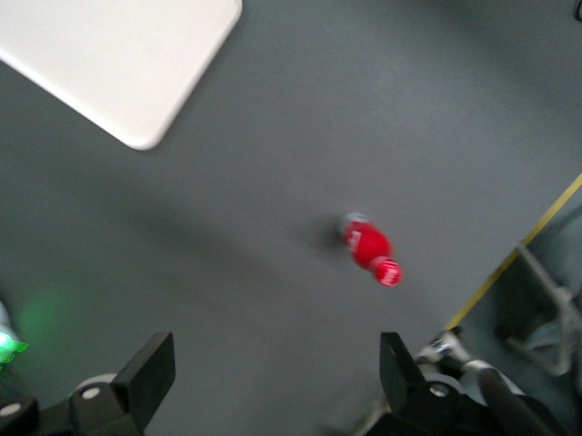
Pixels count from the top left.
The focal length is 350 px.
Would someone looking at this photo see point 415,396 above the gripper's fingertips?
No.
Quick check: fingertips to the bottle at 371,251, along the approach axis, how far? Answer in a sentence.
For the fingertips to be even with the bottle at 371,251, the arm must advance 253 millimetres.
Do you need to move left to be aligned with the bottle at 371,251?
no
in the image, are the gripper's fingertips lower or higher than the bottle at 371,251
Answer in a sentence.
In the image, the gripper's fingertips appear lower than the bottle at 371,251.
